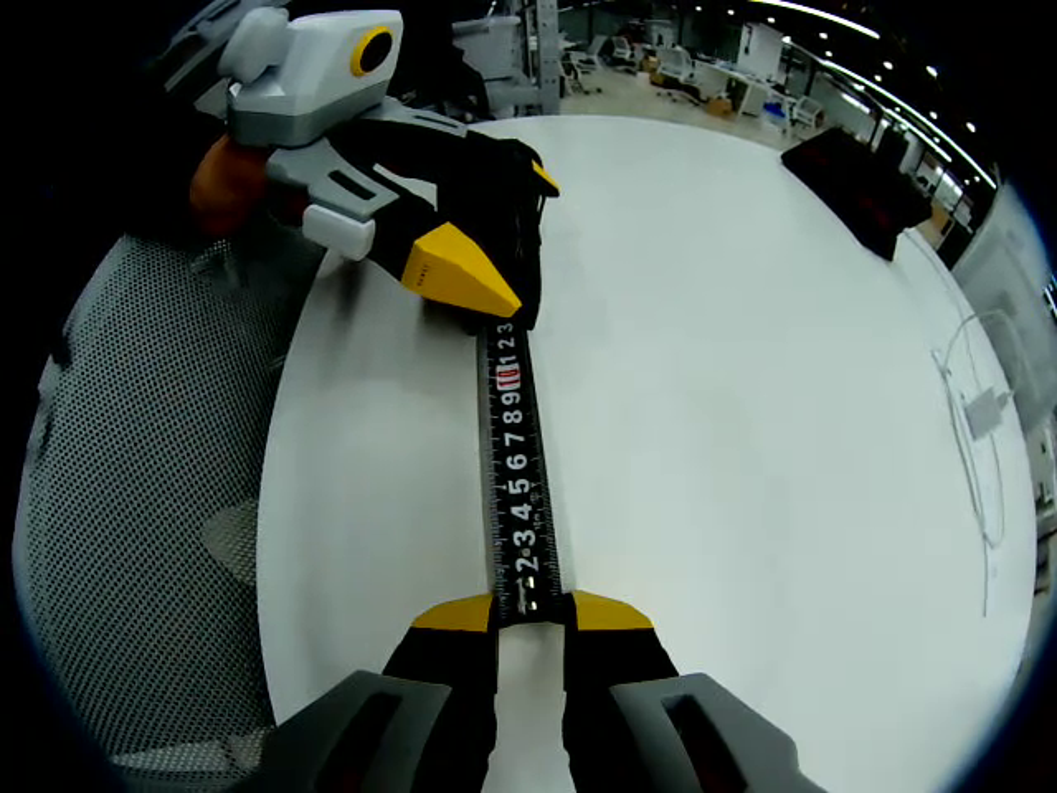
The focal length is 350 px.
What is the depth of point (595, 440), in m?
0.151
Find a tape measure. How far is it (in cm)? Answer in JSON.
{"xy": [526, 577], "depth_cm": 10.6}
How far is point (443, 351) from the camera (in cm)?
17.5
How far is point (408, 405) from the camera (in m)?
0.162
